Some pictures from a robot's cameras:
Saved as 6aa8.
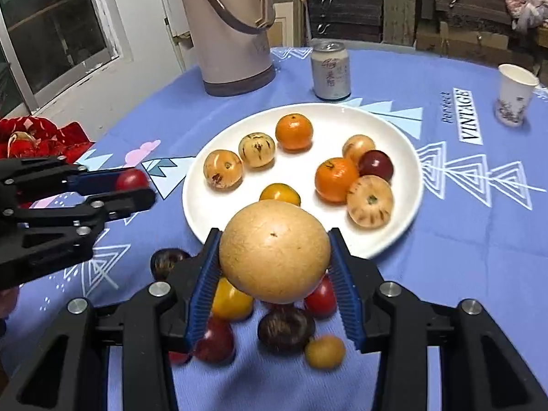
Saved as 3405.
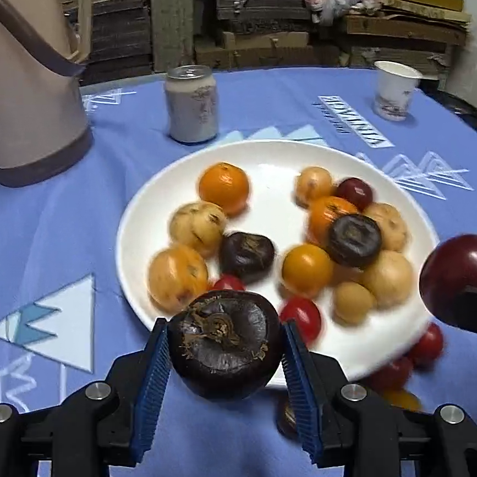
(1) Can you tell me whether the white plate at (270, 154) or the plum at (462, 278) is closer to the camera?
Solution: the plum
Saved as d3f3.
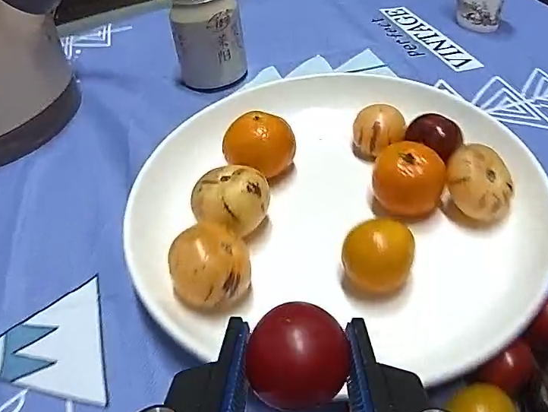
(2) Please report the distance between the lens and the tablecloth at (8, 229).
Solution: 12.4 inches
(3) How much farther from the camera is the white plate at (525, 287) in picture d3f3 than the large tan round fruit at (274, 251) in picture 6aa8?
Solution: 4.9 inches
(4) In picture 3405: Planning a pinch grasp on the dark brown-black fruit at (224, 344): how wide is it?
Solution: 1.5 inches
